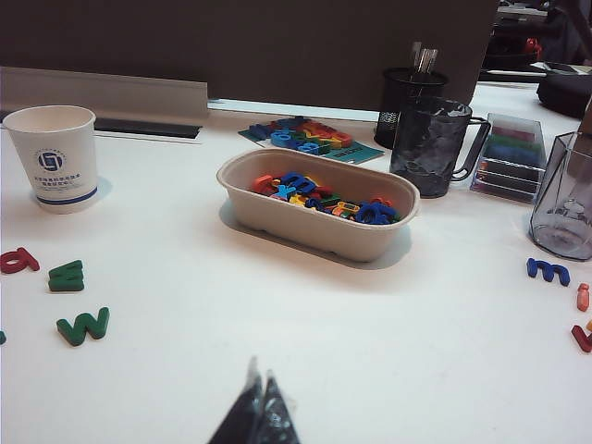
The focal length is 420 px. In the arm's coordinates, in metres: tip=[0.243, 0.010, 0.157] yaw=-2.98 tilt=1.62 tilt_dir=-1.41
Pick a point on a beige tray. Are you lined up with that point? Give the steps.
Beige tray: at (354, 240)
Spot straight below the gripper: below the picture
Error right in the picture ≈ 0.055 m
Error up in the picture ≈ 0.233 m
Picture right, in the arm's axes = (cos(yaw), sin(yaw)) = (cos(-2.98), sin(-2.98)) = (-0.987, -0.161)
Picture up, in the arm's axes = (-sin(yaw), cos(yaw)) = (0.161, -0.987)
Move = error right * picture right + error up * picture up = 0.055 * (-0.987, -0.161) + 0.233 * (0.161, -0.987) = (-0.017, -0.239) m
Goal = tip + move = (0.243, 0.010) + (-0.017, -0.239) = (0.226, -0.229) m
Distance to move = sqrt((-0.017)^2 + (-0.239)^2) = 0.240 m
Lined up (within 0.02 m)? 0.240 >= 0.02, so no
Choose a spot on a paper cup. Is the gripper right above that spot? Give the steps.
Paper cup: at (52, 138)
Spot straight below the gripper: below the picture
Error right in the picture ≈ -0.206 m
Error up in the picture ≈ 0.279 m
Picture right, in the arm's axes = (cos(yaw), sin(yaw)) = (cos(-2.98), sin(-2.98)) = (-0.987, -0.161)
Picture up, in the arm's axes = (-sin(yaw), cos(yaw)) = (0.161, -0.987)
Move = error right * picture right + error up * picture up = -0.206 * (-0.987, -0.161) + 0.279 * (0.161, -0.987) = (0.248, -0.242) m
Goal = tip + move = (0.243, 0.010) + (0.248, -0.242) = (0.491, -0.232) m
Distance to move = sqrt(0.248^2 + (-0.242)^2) = 0.347 m
Lined up (within 0.02 m)? 0.347 >= 0.02, so no
